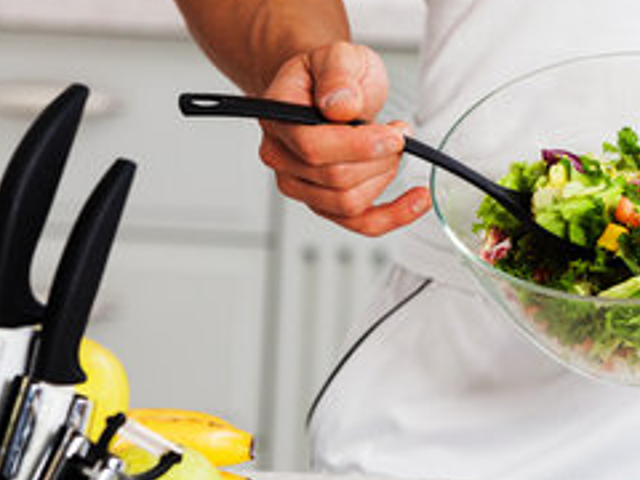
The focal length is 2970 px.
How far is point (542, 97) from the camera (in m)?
1.769
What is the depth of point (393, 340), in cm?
200.6
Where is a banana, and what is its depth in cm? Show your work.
Position in the image: (198, 433)
Edges: (129, 409), (254, 452)
Span in pixels = √((254 - 129)² + (452 - 409)²) = 132 px
Physical span ≈ 7.3 cm
Distance from the camera = focal length · physical span / span in pixels = 2970 · 7.3 / 132 = 164.2 cm
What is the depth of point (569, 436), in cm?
196.7
